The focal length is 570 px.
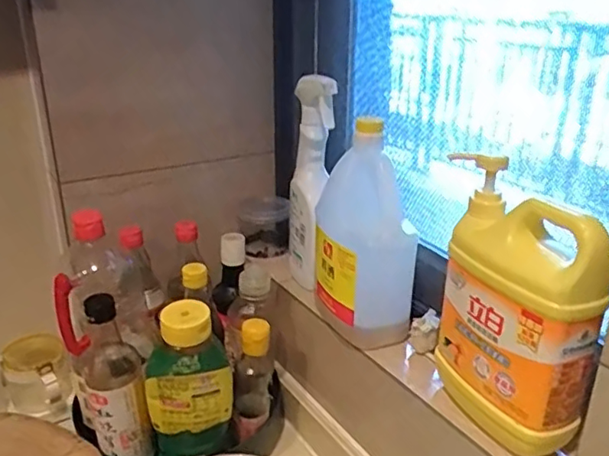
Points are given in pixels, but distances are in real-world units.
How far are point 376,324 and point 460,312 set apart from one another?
138 mm

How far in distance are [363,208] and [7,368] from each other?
529mm

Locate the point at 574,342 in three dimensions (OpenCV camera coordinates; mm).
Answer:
(211, 89, 448)

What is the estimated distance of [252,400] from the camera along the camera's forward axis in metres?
0.725

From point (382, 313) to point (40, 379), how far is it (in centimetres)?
47.4

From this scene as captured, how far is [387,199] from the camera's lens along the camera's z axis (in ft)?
2.042

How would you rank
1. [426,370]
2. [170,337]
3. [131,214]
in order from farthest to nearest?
1. [131,214]
2. [426,370]
3. [170,337]

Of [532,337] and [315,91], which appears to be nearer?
[532,337]

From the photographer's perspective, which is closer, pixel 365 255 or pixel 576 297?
pixel 576 297

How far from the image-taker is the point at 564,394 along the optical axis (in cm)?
46.6

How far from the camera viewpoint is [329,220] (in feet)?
2.110

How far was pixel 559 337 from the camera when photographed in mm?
445

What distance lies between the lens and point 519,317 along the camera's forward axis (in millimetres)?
464

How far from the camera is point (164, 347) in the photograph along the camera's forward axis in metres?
0.611

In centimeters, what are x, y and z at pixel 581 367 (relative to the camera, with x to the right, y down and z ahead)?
(22.2, 11.2, 46.0)

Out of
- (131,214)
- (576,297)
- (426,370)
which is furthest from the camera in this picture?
(131,214)

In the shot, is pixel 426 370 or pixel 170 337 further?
pixel 426 370

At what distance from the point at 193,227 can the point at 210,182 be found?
0.101m

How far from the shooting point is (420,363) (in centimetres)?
65.5

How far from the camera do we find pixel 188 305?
626mm

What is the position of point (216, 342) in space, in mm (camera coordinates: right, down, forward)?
(-94, 123, 617)

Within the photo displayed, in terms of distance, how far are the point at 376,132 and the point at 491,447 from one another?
330 mm
